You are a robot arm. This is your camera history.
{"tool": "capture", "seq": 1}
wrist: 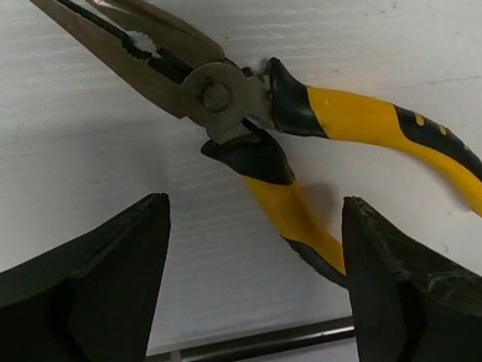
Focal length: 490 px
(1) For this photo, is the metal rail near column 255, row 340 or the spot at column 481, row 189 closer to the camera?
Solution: the spot at column 481, row 189
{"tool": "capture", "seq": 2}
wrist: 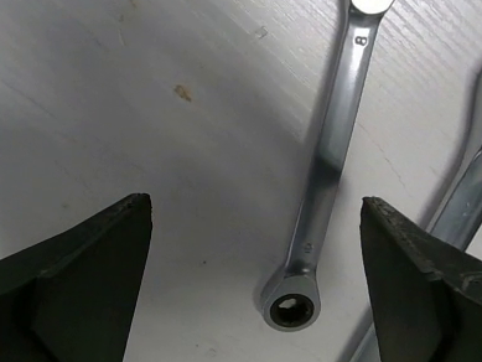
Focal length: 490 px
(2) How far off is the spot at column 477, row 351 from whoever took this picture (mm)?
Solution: about 63 millimeters
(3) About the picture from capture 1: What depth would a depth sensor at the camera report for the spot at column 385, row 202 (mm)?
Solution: about 168 millimeters
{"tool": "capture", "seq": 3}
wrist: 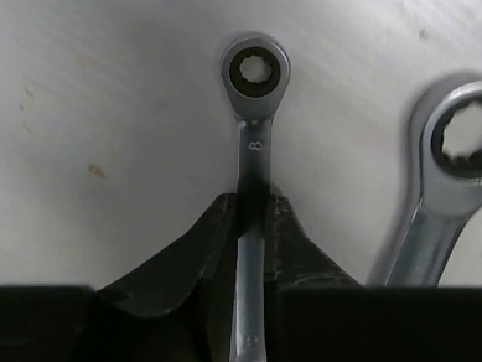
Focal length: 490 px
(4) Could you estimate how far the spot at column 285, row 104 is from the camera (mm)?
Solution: about 136 millimeters
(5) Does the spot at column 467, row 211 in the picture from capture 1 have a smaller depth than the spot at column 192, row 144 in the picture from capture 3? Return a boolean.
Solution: false
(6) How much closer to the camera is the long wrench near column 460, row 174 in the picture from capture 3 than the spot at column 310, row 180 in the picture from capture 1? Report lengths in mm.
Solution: 25 millimeters
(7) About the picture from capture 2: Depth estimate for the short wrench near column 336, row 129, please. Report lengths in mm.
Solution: about 151 millimeters
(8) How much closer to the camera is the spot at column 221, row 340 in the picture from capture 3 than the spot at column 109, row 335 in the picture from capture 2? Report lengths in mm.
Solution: 26 millimeters
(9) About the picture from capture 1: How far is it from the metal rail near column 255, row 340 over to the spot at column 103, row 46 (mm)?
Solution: about 123 millimeters
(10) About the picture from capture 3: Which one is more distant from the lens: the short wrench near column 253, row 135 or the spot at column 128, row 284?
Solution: the short wrench near column 253, row 135
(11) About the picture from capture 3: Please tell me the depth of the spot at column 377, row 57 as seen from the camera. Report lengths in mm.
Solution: about 129 millimeters
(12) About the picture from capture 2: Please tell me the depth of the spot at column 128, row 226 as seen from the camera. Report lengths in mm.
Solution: about 131 millimeters
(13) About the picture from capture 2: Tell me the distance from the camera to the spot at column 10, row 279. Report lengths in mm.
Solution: about 86 millimeters
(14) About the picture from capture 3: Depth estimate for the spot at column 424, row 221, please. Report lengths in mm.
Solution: about 144 millimeters
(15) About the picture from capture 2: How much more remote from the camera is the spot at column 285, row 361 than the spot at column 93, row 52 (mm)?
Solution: about 58 millimeters
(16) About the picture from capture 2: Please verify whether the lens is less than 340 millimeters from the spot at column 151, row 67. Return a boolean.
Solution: true
